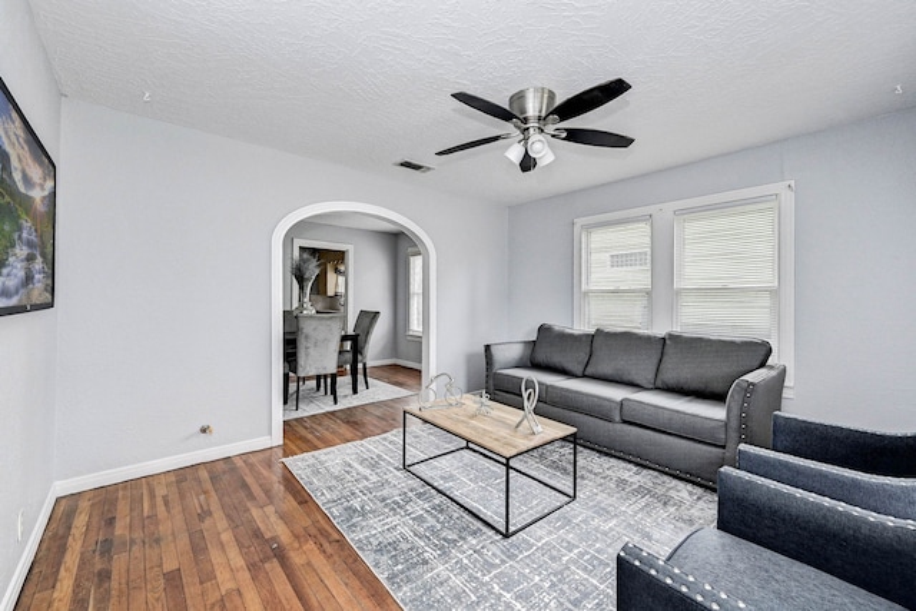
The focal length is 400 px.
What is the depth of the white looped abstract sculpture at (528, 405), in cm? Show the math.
Edges: (526, 376), (531, 434)
True size ≈ 36.7 cm
Size in pixels = √((531 - 526)² + (434 - 376)²) = 58 px
Depth = focal length × true size / size in pixels = 400 × 36.7 / 58 = 253.1 cm
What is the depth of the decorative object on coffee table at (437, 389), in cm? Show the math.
Edges: (419, 395), (463, 394)
True size ≈ 34.4 cm
Size in pixels = √((463 - 419)² + (395 - 394)²) = 44 px
Depth = focal length × true size / size in pixels = 400 × 34.4 / 44 = 312.7 cm
